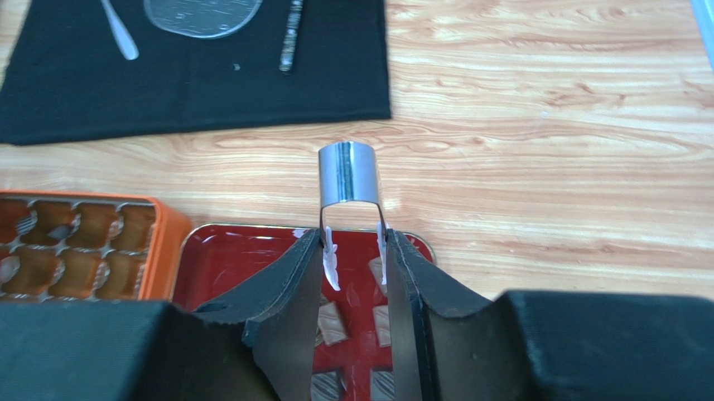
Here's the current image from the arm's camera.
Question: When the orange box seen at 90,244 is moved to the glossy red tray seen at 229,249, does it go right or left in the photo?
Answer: right

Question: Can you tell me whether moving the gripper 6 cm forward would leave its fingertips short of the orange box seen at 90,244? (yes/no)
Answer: yes

